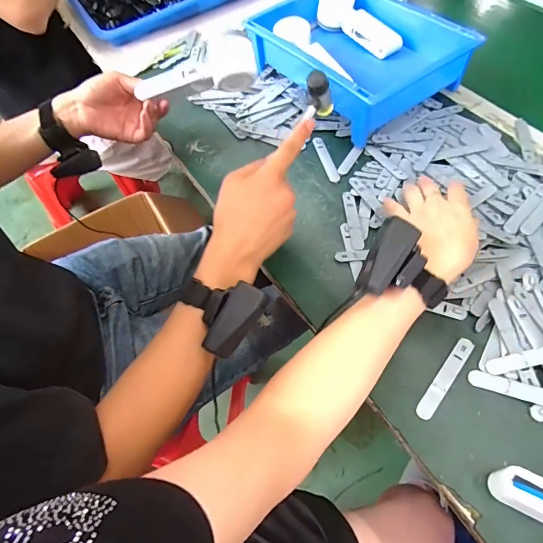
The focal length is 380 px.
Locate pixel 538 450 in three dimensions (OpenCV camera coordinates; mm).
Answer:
(242, 162, 343)

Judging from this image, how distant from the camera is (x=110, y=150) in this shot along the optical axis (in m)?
1.031

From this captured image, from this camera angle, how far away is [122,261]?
26.41 inches

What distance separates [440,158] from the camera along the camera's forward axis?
1.737 ft

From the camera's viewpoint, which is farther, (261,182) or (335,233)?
(335,233)

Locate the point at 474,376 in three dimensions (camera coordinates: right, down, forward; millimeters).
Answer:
(200, 103, 374)

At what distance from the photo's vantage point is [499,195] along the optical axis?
471 millimetres

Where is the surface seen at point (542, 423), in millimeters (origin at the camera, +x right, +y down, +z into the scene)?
(249, 140, 349)

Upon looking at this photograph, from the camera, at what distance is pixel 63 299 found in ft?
1.532

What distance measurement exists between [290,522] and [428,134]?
22.15 inches

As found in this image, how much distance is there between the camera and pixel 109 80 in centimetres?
52.6

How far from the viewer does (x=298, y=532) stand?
18.53 inches

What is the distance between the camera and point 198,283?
1.190 feet

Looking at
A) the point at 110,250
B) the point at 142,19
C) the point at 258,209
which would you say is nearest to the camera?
the point at 258,209

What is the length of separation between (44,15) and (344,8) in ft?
1.783

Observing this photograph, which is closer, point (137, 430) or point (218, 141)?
point (137, 430)

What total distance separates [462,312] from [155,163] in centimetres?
103.9

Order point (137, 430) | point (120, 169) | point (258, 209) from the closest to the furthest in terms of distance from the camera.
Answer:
point (137, 430), point (258, 209), point (120, 169)

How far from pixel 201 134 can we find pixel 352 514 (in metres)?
0.617

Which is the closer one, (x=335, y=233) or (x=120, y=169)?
(x=335, y=233)

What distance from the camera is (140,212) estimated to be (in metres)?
1.207

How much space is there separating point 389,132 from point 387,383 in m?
0.368

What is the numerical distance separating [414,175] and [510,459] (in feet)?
1.115
